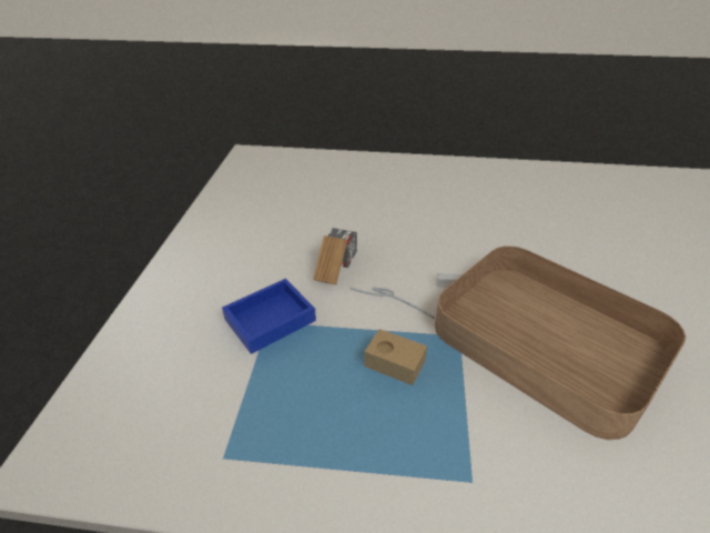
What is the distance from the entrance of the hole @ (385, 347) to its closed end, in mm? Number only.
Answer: 9
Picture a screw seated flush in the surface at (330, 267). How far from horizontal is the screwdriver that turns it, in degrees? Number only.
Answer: 49
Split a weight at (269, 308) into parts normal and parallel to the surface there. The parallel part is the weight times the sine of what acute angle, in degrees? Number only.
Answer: 0
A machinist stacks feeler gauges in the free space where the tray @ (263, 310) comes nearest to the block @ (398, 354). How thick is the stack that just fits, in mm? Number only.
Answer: 127
